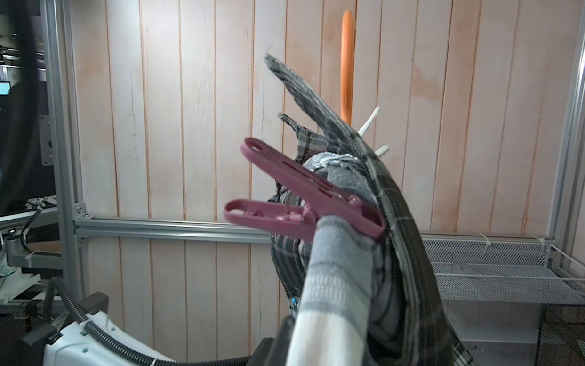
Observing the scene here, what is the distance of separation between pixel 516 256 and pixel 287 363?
0.708 meters

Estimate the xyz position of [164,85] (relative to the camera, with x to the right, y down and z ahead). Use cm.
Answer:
(-25.2, -18.5, 64.3)

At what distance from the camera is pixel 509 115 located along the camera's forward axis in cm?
60.8

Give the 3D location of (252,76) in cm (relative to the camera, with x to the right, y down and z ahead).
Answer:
(-7.9, -20.2, 62.7)

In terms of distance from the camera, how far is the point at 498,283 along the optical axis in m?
0.558

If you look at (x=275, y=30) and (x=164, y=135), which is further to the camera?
(x=164, y=135)

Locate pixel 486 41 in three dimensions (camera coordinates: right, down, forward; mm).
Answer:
(388, -263, 577)

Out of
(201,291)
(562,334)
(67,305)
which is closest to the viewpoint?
(67,305)

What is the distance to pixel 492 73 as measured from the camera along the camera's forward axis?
59.1 cm

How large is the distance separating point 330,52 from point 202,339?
66.5cm

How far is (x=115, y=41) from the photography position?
62.7 cm

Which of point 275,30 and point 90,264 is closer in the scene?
point 275,30

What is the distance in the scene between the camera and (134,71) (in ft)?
2.098

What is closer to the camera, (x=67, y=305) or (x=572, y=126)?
(x=67, y=305)

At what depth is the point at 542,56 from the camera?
1.885 feet

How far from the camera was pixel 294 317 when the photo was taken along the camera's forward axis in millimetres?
80

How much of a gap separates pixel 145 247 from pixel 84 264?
0.448ft

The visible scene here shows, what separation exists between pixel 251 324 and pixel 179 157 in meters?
0.390

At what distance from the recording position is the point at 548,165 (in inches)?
24.67

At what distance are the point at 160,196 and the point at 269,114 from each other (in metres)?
0.284

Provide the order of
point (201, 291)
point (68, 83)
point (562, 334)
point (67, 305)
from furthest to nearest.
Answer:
point (201, 291) > point (68, 83) > point (562, 334) > point (67, 305)

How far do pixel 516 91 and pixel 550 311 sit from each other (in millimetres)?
388

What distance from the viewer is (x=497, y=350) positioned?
2.070 feet
